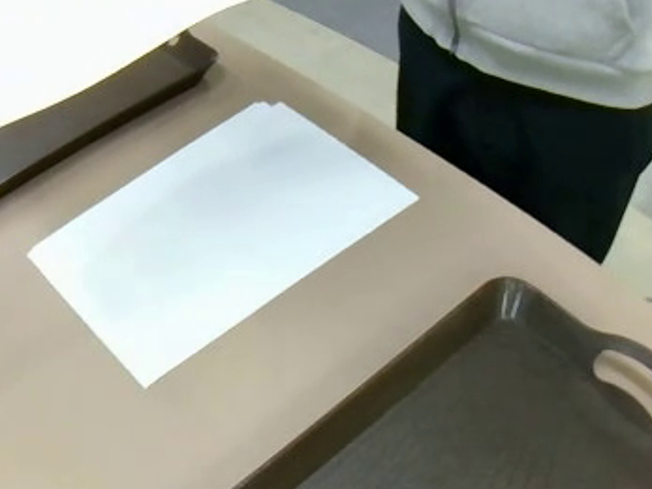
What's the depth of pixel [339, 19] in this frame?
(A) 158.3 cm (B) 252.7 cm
(B)

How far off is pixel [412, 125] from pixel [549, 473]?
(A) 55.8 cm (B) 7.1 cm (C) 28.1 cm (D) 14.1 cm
(A)

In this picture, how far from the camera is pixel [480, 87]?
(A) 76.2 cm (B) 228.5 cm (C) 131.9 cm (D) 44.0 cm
(A)

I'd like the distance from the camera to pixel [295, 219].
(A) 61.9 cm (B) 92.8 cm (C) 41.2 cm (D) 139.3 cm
(A)

